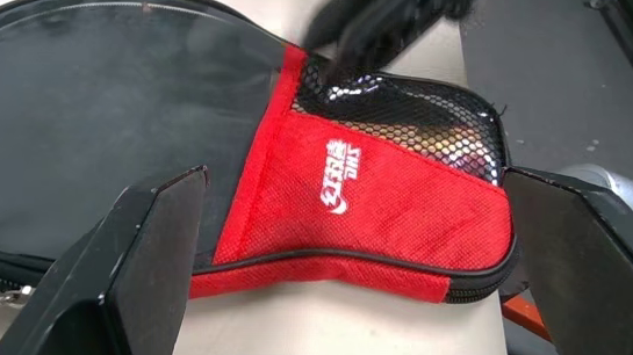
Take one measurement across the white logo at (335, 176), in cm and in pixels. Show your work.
Real size: about 1.5 cm
Endpoints: (324, 175), (355, 179)
Apparent size = sqrt((355 - 324)^2 + (179 - 175)^2) = 31 px
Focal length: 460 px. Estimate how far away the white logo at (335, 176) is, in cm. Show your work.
Depth = focal length * real size / apparent size = 460 * 1.5 / 31 = 22.3 cm
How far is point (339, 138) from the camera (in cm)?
22.8
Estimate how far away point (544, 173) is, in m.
0.09
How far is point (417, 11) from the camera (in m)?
0.21
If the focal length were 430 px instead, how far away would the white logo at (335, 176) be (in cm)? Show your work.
Depth = focal length * real size / apparent size = 430 * 1.5 / 31 = 20.8 cm
